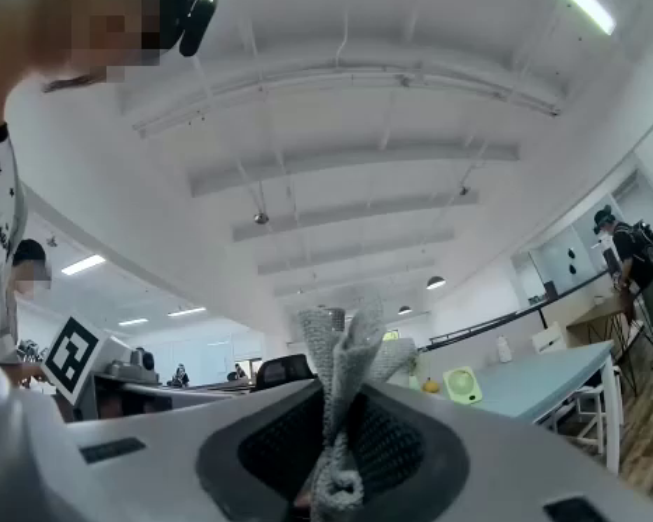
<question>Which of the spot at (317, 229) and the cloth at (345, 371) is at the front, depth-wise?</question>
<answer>cloth at (345, 371)</answer>
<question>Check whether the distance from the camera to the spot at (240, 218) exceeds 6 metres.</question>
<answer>No</answer>
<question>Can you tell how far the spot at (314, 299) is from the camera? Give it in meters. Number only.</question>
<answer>6.27</answer>
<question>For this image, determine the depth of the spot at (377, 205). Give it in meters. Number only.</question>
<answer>4.11</answer>
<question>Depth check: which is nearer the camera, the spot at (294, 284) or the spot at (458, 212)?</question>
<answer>spot at (458, 212)</answer>
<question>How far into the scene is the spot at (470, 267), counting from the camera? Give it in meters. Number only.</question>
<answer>4.85</answer>
